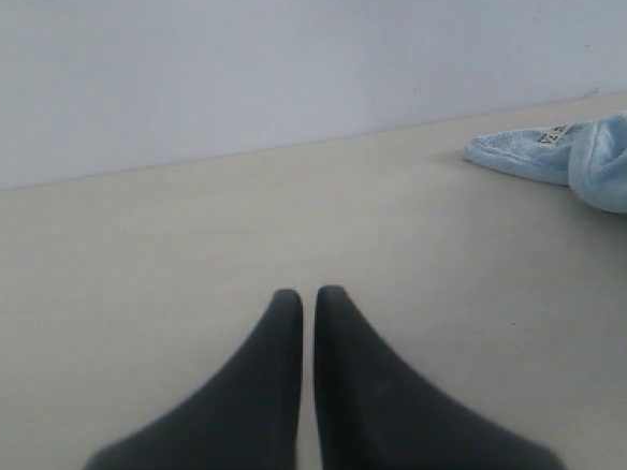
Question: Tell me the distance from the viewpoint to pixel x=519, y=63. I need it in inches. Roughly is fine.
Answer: ~26 in

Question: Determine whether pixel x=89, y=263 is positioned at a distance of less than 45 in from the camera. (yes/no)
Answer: yes

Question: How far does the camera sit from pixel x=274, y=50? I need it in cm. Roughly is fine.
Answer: ~61 cm

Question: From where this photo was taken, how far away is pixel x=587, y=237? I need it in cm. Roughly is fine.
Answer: ~44 cm

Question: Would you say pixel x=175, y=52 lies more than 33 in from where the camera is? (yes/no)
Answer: no

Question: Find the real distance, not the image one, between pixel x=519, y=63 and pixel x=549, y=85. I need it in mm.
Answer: ~53 mm

